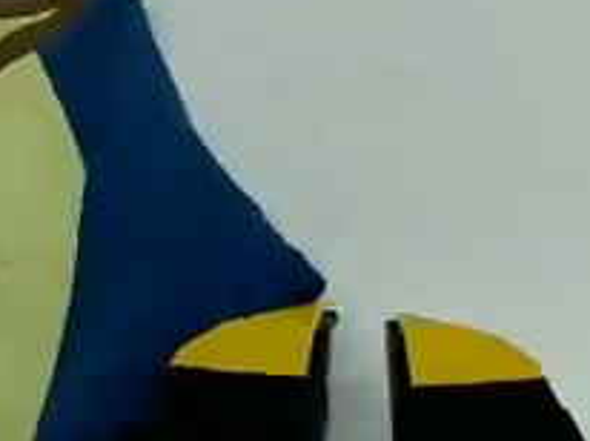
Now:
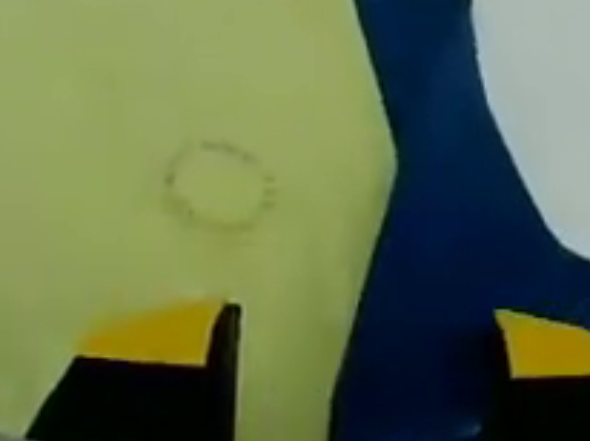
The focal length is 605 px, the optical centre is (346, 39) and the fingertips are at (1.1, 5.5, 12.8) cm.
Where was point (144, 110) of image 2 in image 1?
out of view
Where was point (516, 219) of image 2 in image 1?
[203, 186]
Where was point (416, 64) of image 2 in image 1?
[96, 84]
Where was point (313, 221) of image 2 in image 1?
[33, 276]
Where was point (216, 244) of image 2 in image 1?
out of view
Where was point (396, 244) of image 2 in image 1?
[93, 254]
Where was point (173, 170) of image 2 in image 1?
out of view
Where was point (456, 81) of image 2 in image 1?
[132, 79]
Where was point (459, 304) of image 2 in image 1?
[165, 284]
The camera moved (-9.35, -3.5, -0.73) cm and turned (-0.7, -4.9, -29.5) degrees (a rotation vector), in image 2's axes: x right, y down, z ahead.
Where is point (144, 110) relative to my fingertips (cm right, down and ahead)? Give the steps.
Match in image 1: out of view, so can't triangulate
Estimated depth: about 18.8 cm
Right of the camera: about -6.6 cm
Down from the camera: about 2.3 cm
Offset = (right, down, depth) - fingertips = (-6.6, 2.3, 18.8) - (1.1, 5.5, 12.8) = (-7.7, -3.2, 6.0) cm
Between the fingers? no
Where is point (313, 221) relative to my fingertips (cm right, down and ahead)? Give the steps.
Match in image 1: (33, 276)
Lens distortion: too large to triangulate
Estimated depth: about 16.9 cm
Right of the camera: about -1.0 cm
Down from the camera: about 5.3 cm
Offset = (right, down, depth) - fingertips = (-1.0, 5.3, 16.9) - (1.1, 5.5, 12.8) = (-2.1, -0.2, 4.1) cm
Between the fingers? no
